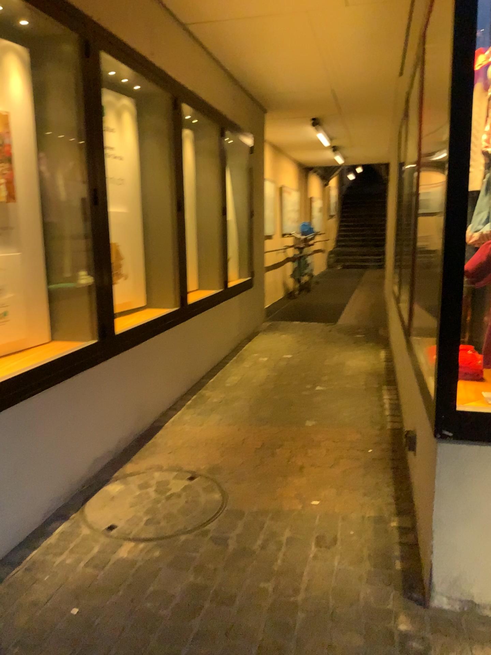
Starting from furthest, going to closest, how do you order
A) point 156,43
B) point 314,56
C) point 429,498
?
1. point 314,56
2. point 156,43
3. point 429,498

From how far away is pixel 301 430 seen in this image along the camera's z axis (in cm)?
336

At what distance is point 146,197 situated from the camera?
379 cm

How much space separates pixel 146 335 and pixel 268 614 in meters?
2.03

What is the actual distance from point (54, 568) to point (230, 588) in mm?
661

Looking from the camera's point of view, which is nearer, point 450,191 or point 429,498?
point 450,191

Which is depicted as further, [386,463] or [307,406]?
[307,406]

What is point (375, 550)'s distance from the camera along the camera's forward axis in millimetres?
2096

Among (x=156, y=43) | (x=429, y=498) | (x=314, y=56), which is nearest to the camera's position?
(x=429, y=498)

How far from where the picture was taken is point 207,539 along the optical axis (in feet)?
7.15

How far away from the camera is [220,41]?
13.3ft

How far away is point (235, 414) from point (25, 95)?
87.1 inches

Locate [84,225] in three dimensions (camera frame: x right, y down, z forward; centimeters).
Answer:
(-80, -47, 270)

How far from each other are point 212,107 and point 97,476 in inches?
130

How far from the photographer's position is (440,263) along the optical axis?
5.08 feet

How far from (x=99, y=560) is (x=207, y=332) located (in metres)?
2.89

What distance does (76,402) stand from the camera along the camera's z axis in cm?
263

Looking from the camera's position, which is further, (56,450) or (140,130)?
(140,130)

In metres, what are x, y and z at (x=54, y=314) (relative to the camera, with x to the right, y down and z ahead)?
(-0.98, -0.03, 2.79)

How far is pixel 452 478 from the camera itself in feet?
5.44

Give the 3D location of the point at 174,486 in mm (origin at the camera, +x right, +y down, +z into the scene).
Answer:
(-343, 807, 2643)

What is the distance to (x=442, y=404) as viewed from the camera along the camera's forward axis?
161 centimetres

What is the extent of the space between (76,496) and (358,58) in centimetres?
389
